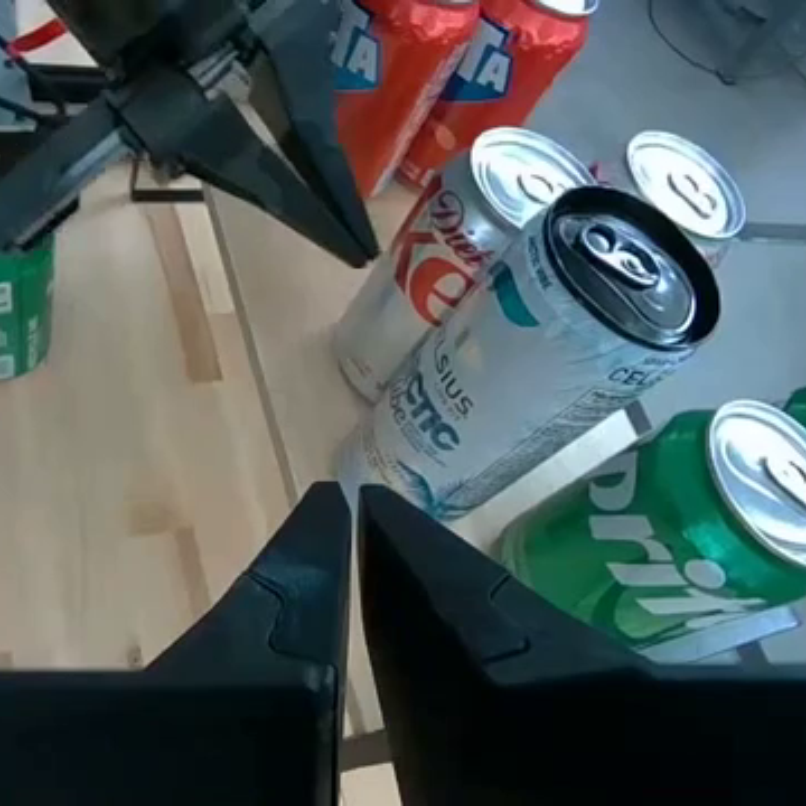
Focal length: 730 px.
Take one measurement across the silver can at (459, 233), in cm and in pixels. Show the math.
True size ~ 12.6 cm
Endpoints: (338, 356), (551, 142)
Size in pixels = sqrt((551 - 338)**2 + (356 - 142)**2) = 302 px
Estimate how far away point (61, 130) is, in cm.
21.9
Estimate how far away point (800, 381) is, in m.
1.983
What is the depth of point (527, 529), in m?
0.290
